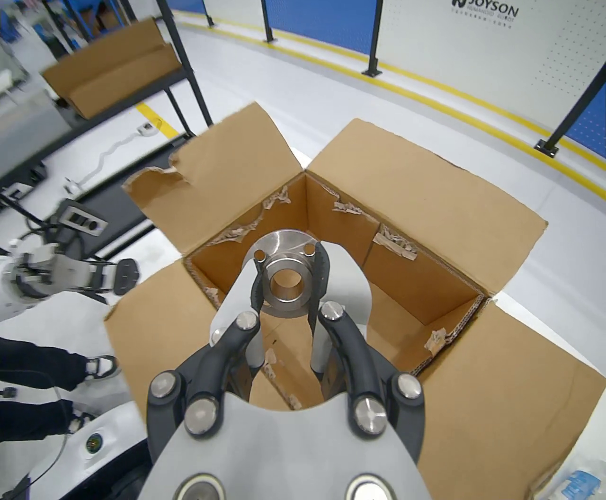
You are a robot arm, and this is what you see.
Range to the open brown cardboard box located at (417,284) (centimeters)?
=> 32.8
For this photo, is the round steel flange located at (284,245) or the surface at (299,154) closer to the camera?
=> round steel flange located at (284,245)
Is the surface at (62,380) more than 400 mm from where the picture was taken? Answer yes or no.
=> yes
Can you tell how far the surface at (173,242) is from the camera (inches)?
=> 12.3
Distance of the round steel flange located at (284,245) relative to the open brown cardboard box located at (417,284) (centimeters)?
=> 28.0
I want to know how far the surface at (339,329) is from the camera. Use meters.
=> 0.078
